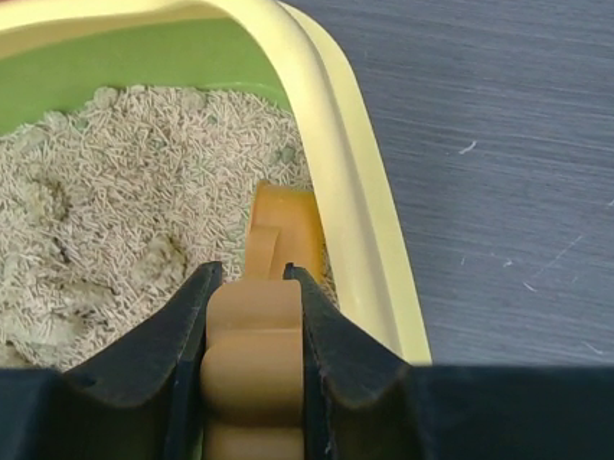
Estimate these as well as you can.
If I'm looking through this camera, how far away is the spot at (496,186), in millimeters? approximately 349 millimeters
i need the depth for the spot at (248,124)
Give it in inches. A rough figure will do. approximately 13 inches
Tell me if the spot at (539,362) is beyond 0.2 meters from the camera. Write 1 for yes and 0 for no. 1
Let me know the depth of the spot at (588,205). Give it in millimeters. approximately 347 millimeters
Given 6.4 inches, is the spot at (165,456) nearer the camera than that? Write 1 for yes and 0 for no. 1
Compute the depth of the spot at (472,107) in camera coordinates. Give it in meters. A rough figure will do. approximately 0.35 meters
